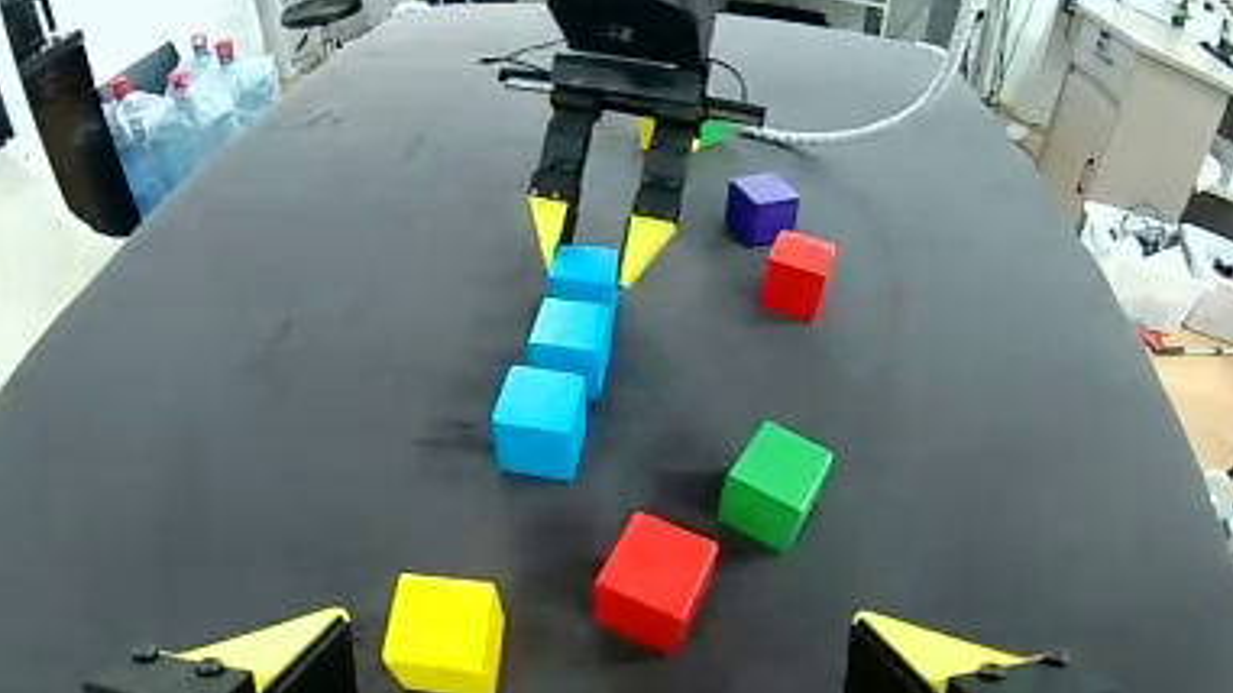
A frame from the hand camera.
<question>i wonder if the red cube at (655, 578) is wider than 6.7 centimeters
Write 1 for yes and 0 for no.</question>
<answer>0</answer>
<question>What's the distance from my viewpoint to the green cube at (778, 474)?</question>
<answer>The camera is 23.2 centimeters from the green cube at (778, 474).</answer>
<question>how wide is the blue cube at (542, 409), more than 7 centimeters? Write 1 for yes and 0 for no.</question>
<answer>0</answer>
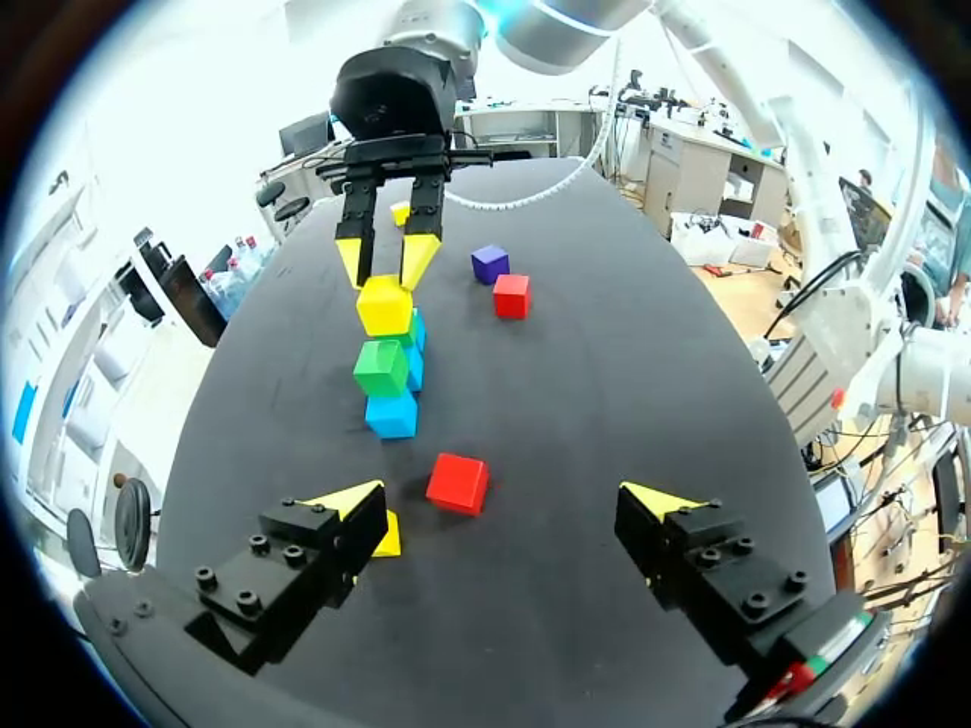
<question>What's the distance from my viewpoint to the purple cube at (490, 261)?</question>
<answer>The camera is 32.5 centimeters from the purple cube at (490, 261).</answer>
